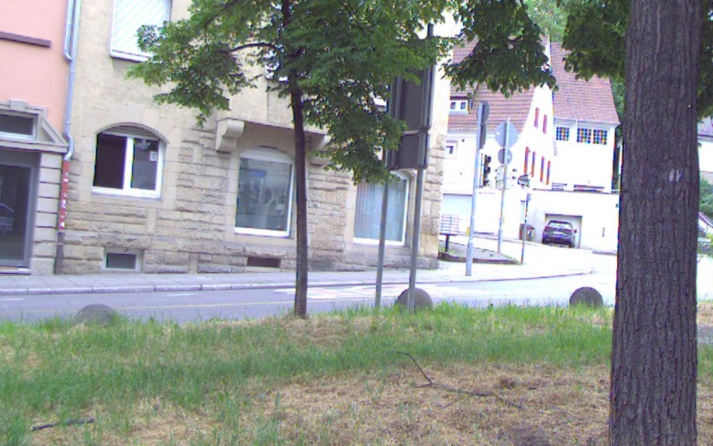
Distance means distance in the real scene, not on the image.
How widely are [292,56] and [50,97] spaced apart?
34.9ft

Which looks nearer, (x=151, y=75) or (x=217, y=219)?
(x=151, y=75)

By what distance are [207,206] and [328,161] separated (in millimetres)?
10163

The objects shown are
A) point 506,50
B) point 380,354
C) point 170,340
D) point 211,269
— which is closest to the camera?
point 506,50

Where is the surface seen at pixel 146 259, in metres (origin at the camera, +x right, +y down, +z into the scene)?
(-4.81, 0.81, 17.66)

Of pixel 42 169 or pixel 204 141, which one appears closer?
pixel 42 169

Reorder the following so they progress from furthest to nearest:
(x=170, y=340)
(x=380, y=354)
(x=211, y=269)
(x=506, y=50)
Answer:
(x=211, y=269) → (x=170, y=340) → (x=380, y=354) → (x=506, y=50)

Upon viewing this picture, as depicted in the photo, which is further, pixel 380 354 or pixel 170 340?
pixel 170 340

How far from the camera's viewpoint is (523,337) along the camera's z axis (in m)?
6.72

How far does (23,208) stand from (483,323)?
12.1 m

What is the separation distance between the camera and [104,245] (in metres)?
17.5

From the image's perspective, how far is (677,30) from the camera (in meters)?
4.07

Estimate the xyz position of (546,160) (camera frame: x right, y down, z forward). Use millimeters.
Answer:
(13283, -4217, 54235)

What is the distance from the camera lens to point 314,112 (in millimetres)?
9088

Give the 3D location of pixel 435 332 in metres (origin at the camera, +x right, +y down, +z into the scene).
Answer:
(0.74, 0.99, 7.29)

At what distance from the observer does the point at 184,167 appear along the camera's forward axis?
18129 millimetres

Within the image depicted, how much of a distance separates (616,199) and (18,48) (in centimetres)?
1527

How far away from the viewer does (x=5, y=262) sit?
1623cm

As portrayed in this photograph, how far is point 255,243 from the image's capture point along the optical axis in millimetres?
18955

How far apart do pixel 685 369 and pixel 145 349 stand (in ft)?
13.5

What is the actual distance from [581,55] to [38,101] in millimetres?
13400

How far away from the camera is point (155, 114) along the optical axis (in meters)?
17.7

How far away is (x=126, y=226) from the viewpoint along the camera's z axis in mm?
17479
